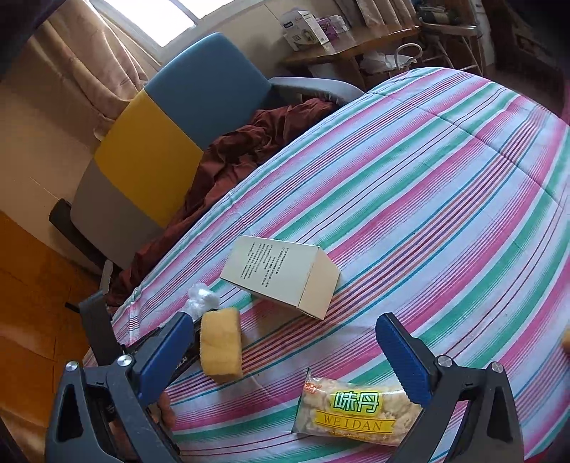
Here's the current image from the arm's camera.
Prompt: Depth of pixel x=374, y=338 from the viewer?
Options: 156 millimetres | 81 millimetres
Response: 156 millimetres

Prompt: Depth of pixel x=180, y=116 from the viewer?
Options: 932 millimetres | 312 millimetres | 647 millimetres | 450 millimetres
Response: 647 millimetres

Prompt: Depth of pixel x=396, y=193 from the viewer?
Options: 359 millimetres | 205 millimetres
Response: 205 millimetres

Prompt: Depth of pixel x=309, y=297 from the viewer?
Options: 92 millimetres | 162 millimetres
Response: 162 millimetres

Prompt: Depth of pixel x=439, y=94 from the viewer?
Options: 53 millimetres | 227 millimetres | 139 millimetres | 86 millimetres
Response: 227 millimetres

